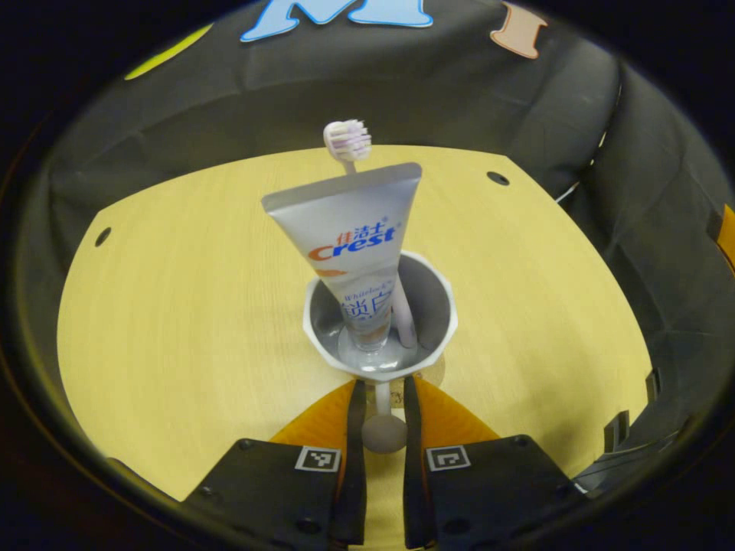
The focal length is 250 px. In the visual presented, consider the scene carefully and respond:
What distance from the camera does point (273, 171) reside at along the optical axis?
0.417 meters

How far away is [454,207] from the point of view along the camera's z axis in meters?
0.386

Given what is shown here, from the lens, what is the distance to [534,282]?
0.306 m

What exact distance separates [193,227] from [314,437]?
1.302ft

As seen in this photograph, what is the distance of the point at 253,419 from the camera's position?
18.2 centimetres

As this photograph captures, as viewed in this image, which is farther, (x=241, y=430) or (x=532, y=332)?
(x=532, y=332)

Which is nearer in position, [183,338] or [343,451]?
[343,451]

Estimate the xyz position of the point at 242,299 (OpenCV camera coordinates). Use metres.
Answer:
(-0.147, 0.031, 0.259)

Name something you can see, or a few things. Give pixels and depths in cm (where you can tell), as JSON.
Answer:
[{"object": "pale cup", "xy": [430, 306]}, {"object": "tabletop", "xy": [102, 236]}, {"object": "yellow desktop", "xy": [185, 321], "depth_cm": 23.3}, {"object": "toothpaste tube", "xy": [354, 229]}, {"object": "toothbrush", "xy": [347, 139]}]

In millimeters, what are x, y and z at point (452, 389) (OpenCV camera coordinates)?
(86, 133, 216)

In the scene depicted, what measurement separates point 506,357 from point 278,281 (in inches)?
11.34

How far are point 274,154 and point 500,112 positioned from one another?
0.559m

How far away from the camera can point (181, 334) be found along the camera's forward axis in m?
0.223

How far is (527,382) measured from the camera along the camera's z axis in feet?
0.713

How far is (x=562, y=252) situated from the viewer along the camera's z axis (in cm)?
35.4

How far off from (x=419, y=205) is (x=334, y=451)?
38.4cm

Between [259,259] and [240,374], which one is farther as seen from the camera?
[259,259]

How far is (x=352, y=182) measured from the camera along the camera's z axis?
6.4 centimetres
